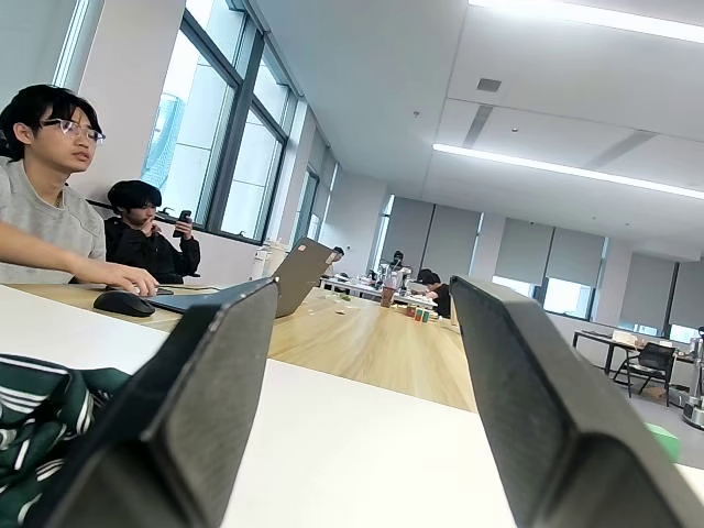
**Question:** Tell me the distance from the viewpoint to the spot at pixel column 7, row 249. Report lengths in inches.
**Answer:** Around 27.0 in

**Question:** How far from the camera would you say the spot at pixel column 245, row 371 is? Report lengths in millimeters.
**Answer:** Around 83 mm

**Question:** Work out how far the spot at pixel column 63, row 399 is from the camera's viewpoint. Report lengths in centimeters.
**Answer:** Around 21.7 cm

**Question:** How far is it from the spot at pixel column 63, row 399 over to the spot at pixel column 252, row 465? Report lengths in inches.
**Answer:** Around 5.3 in

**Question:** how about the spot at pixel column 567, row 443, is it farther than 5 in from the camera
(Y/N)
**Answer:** N

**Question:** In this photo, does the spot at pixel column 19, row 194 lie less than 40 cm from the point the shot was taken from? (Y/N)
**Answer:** N

